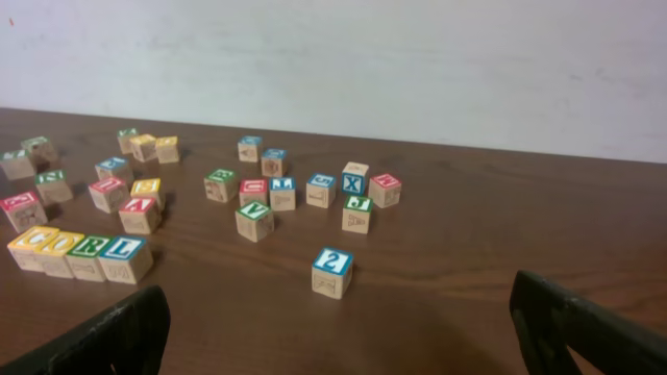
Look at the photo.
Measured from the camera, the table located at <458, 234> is 15.3 inches away.
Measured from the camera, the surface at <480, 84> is 21.3 inches away.
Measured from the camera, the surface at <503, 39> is 19.8 inches away.
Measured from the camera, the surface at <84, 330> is 2.7 inches away.
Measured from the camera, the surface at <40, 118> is 25.9 inches away.
